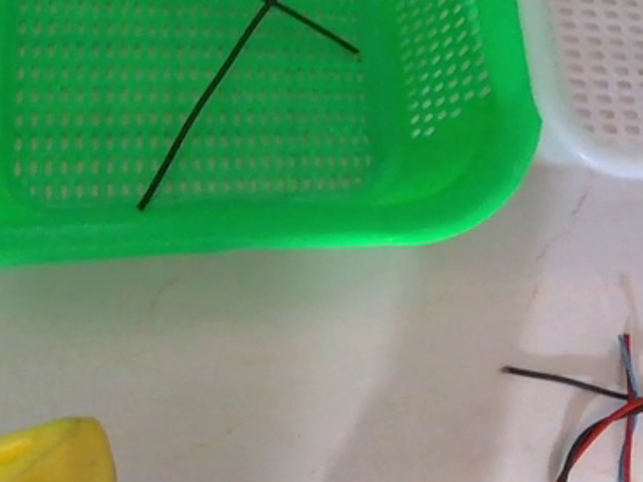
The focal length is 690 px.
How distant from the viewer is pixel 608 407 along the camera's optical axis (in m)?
0.349

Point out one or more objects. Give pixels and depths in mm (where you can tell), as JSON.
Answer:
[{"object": "tangled cables", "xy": [635, 405]}, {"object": "table", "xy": [270, 356], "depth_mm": 329}]

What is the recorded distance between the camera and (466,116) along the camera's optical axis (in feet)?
0.975

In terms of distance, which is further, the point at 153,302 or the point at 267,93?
the point at 267,93

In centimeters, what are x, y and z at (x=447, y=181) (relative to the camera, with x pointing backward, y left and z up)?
(-27.5, -5.1, 2.4)

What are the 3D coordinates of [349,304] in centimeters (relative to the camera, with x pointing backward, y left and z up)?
(-34.0, -1.4, -3.0)

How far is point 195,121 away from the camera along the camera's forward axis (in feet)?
1.128

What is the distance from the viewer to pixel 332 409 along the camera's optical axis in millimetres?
328

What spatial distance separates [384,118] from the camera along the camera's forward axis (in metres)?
0.356

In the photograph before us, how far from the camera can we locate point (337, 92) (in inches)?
14.10

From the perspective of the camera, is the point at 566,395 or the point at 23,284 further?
the point at 566,395

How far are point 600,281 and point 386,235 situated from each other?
177 mm

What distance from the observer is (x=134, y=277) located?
12.88 inches

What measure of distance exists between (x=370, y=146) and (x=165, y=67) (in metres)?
0.110

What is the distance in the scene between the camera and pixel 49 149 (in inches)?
12.98

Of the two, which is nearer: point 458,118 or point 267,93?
point 458,118

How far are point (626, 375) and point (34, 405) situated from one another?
28.5 cm

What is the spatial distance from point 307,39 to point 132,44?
0.288 feet
